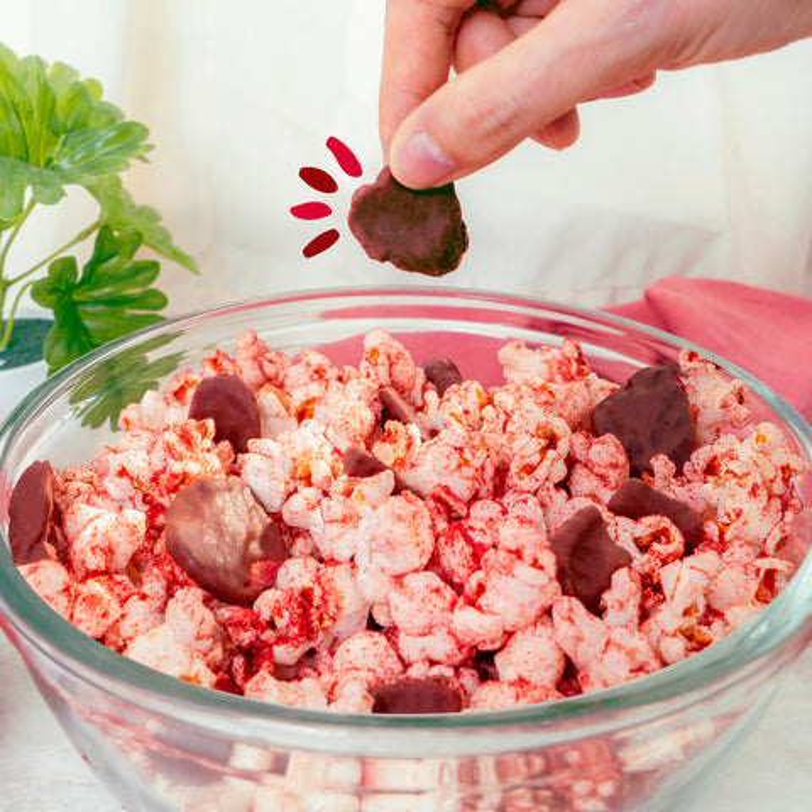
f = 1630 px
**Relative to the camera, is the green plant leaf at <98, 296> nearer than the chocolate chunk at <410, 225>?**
No.

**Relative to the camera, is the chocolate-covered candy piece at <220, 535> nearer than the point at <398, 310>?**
Yes.

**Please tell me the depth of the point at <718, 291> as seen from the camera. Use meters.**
0.660 m.

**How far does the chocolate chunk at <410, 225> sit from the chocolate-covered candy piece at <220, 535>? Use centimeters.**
10.1 cm.

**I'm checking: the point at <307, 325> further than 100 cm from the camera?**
No.

